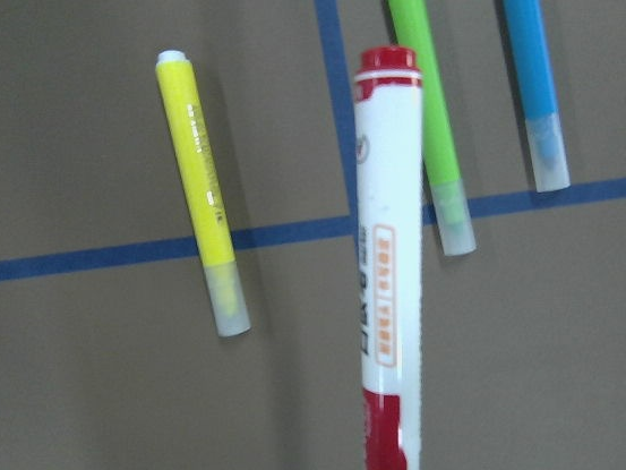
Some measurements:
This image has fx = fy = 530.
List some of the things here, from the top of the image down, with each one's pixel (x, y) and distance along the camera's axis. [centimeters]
- green marker: [410, 17], 23.0 cm
- blue marker: [526, 33], 23.4 cm
- yellow marker: [174, 73], 23.2 cm

